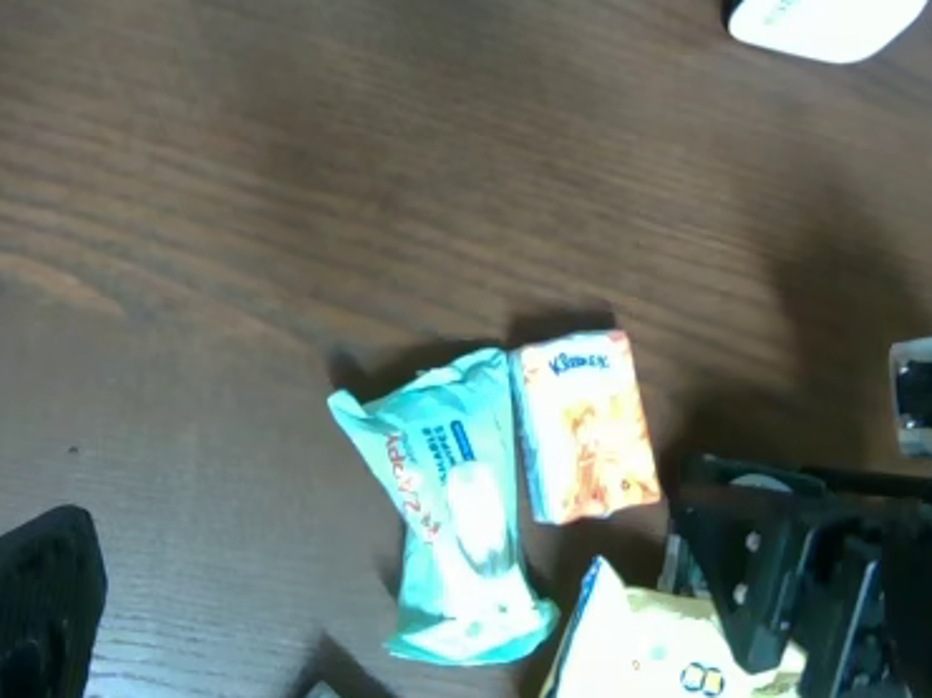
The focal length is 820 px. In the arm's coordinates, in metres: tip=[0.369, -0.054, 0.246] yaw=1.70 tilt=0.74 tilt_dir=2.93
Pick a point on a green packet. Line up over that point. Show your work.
Green packet: at (431, 434)
Going straight down, the gripper lands at: (301, 488)
Offset right in the picture ≈ 0.046 m
Offset up in the picture ≈ 0.021 m
Picture right, in the arm's axes = (cos(yaw), sin(yaw)) = (cos(1.70), sin(1.70)) = (-0.129, 0.992)
Picture up, in the arm's axes = (-sin(yaw), cos(yaw)) = (-0.992, -0.129)
Move = offset right × picture right + offset up × picture up = 0.046 × (-0.129, 0.992) + 0.021 × (-0.992, -0.129) = (-0.027, 0.043) m
New position = tip + move = (0.369, -0.054) + (-0.027, 0.043) = (0.342, -0.011) m
Length of the move = √((-0.027)² + 0.043²) = 0.051 m
Lined up already (within 0.02 m)? 0.051 ≥ 0.02, so no
